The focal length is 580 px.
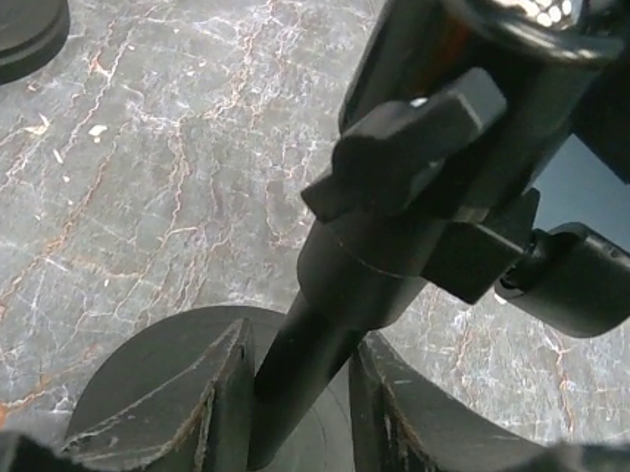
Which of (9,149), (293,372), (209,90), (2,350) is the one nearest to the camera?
(293,372)

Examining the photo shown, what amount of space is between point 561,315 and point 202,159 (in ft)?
0.67

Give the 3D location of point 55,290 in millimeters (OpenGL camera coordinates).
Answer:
(-97, -20, -212)

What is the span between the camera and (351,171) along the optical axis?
0.07 metres

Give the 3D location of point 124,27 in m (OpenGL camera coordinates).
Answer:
(-0.101, 0.111, -0.309)

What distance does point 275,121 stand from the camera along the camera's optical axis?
30.0 cm

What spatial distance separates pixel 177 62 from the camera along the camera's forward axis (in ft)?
1.00

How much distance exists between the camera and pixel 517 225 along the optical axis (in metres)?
0.09

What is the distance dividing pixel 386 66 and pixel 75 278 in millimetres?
180

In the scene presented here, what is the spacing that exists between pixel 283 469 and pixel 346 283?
117 mm

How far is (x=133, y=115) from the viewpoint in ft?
0.90

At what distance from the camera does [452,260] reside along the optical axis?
0.09m

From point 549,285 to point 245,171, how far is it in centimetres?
19.9

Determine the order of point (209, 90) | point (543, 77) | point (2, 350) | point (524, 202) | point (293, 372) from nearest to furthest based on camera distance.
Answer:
point (543, 77), point (524, 202), point (293, 372), point (2, 350), point (209, 90)

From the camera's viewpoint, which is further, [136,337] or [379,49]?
[136,337]

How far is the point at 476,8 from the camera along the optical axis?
0.203ft

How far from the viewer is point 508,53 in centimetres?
6.2

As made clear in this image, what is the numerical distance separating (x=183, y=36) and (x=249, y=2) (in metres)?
0.06

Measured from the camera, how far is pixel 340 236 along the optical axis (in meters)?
0.09

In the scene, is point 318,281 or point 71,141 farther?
point 71,141

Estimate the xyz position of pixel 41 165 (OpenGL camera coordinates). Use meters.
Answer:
(-0.115, 0.030, -0.243)

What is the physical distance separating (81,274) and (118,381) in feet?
0.16

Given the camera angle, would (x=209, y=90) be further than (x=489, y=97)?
Yes
